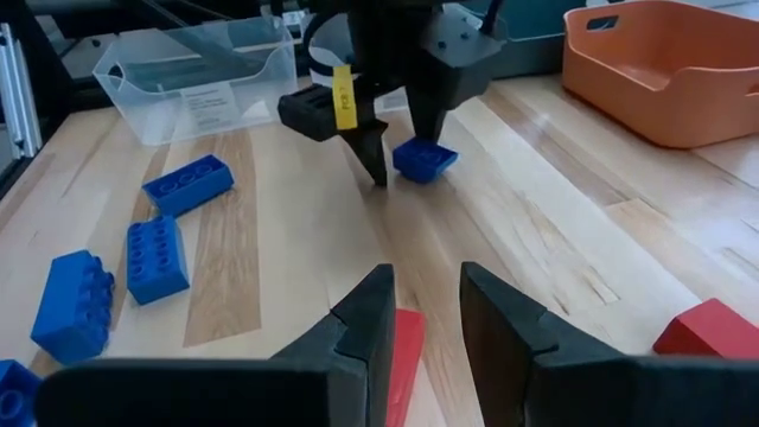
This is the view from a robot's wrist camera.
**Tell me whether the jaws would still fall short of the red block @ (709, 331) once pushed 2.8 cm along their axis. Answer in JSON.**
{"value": true}

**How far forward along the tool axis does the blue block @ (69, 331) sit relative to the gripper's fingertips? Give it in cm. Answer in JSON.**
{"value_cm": 7.7}

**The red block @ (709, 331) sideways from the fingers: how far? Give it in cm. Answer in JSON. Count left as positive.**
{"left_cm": -14.6}

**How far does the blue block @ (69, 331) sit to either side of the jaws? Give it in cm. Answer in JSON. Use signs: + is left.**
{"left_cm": 18.5}

